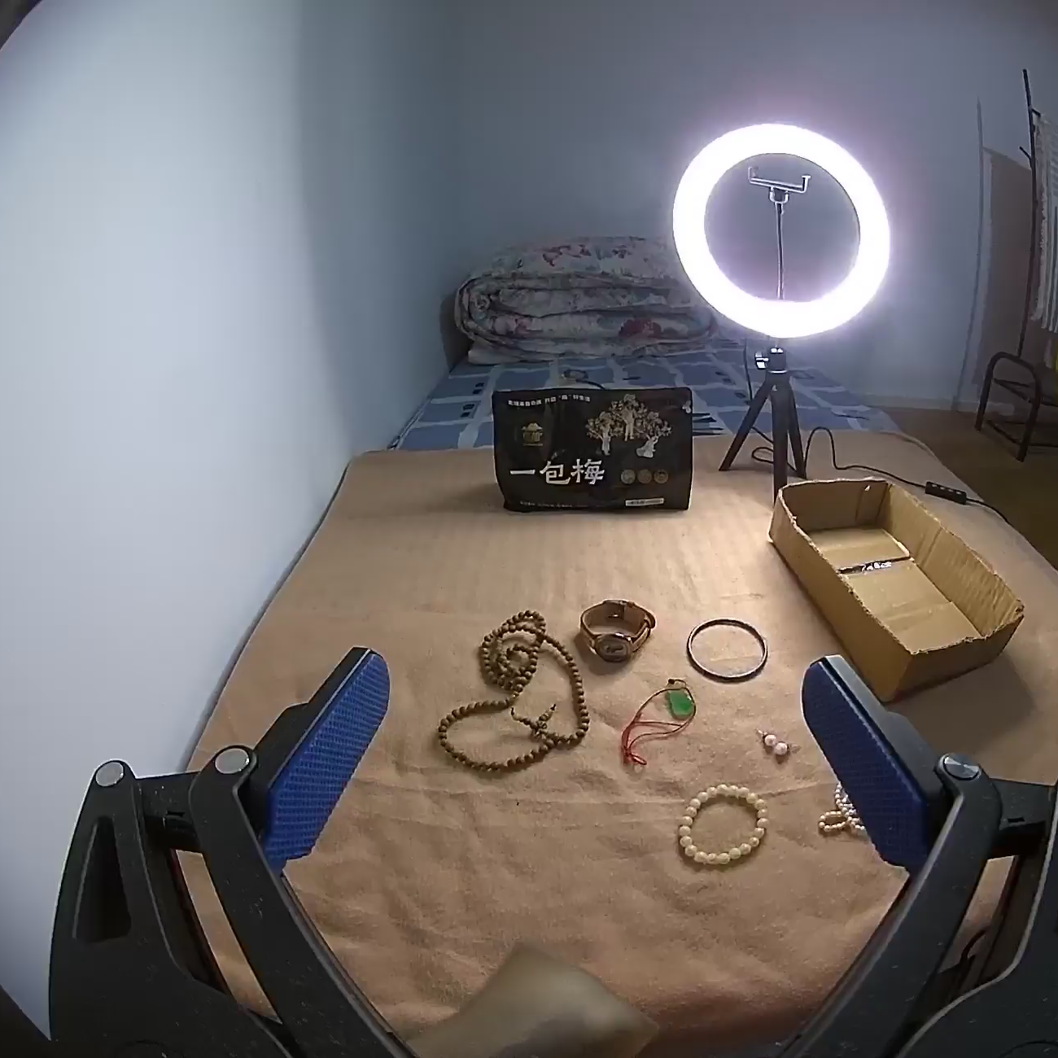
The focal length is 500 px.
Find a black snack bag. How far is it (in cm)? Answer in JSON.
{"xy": [593, 452], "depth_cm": 59.5}
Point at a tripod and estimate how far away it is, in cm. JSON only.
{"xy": [780, 229], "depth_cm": 48.1}
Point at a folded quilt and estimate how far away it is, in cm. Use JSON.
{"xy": [581, 302], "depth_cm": 125.0}
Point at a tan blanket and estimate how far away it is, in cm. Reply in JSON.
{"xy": [508, 587], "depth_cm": 49.8}
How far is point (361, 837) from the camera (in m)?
0.264
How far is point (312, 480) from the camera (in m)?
0.607
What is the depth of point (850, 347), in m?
1.818
